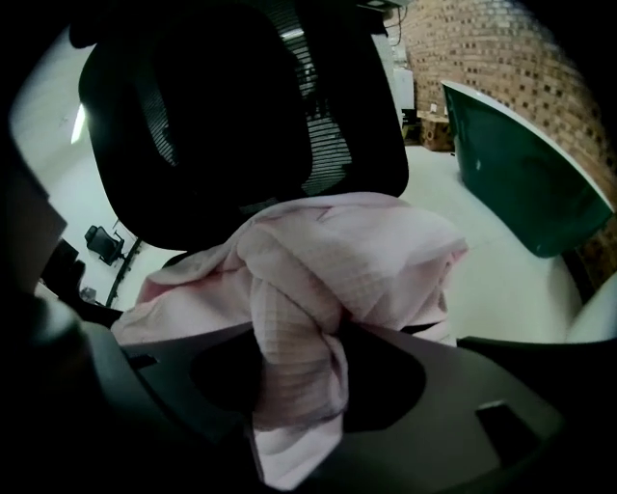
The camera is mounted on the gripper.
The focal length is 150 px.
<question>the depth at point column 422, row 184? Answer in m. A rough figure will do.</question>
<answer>0.74m</answer>
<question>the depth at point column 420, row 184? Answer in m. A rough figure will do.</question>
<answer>0.75m</answer>
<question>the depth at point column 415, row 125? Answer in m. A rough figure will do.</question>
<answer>0.96m</answer>
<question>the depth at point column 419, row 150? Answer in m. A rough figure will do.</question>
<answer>0.97m</answer>
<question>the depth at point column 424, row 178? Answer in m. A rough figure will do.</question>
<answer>0.78m</answer>
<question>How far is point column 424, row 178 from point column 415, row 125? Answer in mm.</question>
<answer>739mm</answer>
